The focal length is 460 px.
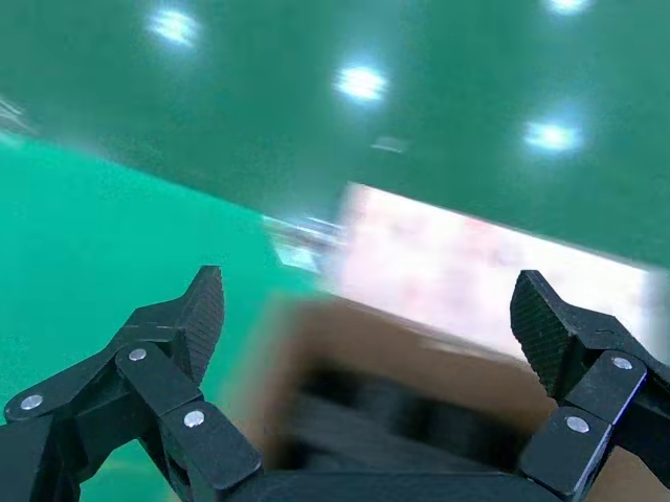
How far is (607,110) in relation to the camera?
652mm

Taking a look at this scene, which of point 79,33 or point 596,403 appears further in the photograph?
point 79,33

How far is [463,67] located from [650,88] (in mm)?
278

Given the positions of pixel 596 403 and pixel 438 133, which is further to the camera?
pixel 438 133

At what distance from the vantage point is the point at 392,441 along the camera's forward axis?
478mm

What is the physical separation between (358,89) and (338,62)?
0.188 ft

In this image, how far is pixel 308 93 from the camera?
66.2 cm

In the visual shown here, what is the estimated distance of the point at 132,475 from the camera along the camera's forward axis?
1.514 feet

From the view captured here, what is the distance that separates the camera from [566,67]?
67.6 cm

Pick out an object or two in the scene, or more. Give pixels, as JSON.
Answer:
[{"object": "blurred carton", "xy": [355, 345]}]

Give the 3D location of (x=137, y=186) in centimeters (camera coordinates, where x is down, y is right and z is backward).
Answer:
(-8.4, -25.7, -59.7)

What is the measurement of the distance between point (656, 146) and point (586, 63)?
0.533ft

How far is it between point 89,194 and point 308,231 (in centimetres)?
28.8

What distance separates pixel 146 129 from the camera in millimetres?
651

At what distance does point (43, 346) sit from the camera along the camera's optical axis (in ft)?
1.717

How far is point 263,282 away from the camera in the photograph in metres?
0.554

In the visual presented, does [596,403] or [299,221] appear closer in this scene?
[596,403]

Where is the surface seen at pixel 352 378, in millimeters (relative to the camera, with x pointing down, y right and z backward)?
(140, 19, -502)
